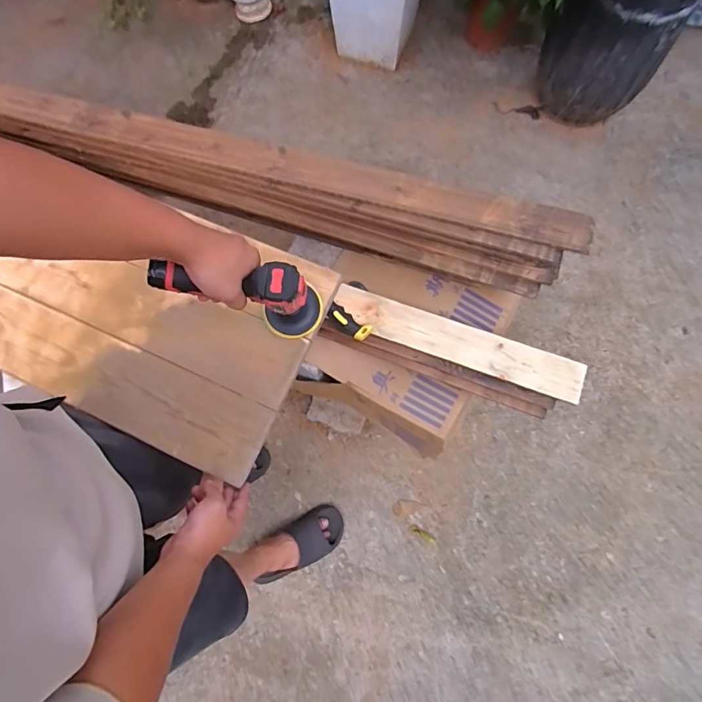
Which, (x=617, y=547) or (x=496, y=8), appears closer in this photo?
(x=617, y=547)

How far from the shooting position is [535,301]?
151.1cm

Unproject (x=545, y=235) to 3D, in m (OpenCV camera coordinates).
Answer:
(0.343, -0.205, 0.828)

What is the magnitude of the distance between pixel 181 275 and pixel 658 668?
1.524 m

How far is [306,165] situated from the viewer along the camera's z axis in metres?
0.871

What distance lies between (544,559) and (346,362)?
2.790 ft

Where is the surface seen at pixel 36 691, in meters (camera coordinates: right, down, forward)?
(-0.190, 0.205, 0.272)

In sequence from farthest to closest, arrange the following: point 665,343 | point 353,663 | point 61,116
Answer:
point 665,343, point 353,663, point 61,116

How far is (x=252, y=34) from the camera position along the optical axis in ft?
6.087

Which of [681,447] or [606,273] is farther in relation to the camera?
[606,273]

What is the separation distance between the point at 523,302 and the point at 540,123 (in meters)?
0.735

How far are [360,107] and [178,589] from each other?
1.789m

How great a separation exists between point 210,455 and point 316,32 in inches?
75.76

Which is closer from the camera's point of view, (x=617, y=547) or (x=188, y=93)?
(x=617, y=547)

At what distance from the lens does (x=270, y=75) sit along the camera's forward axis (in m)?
1.812

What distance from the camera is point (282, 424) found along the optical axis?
1.389 m

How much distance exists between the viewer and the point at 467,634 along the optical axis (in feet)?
4.058

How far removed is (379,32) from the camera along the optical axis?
1.653 m

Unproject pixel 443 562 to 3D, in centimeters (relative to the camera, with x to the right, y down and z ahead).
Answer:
(25.0, 57.8, 127.0)

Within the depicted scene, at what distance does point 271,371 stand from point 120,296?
284 mm

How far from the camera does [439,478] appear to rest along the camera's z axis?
1309 millimetres

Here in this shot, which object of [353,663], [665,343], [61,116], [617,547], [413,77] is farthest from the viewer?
[413,77]

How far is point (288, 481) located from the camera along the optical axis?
1.339 meters
